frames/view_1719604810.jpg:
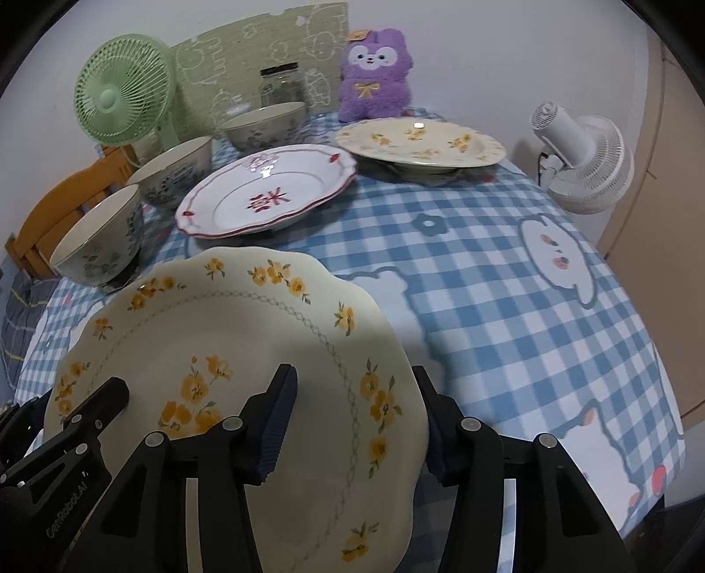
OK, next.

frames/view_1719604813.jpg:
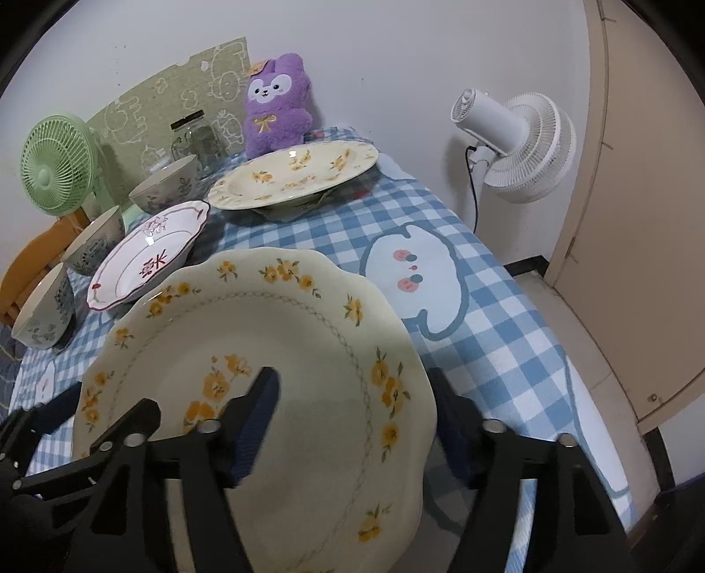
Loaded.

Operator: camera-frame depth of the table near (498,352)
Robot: approx. 13.3 centimetres
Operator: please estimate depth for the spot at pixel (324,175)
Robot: approx. 30.8 centimetres
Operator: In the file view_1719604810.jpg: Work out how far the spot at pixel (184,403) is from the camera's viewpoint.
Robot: approx. 11.7 centimetres
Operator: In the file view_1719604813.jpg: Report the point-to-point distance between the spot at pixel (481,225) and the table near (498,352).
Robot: approx. 84.9 centimetres
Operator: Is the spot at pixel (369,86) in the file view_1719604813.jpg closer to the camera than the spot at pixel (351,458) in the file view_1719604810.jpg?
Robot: no
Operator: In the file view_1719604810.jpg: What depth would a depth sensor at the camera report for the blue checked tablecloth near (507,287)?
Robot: approx. 16.1 centimetres
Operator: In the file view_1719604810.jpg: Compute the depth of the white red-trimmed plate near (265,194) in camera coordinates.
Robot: approx. 25.4 centimetres
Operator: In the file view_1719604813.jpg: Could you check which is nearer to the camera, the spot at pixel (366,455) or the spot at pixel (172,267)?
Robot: the spot at pixel (366,455)
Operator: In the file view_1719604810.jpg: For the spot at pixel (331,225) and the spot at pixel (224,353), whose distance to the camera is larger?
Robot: the spot at pixel (331,225)
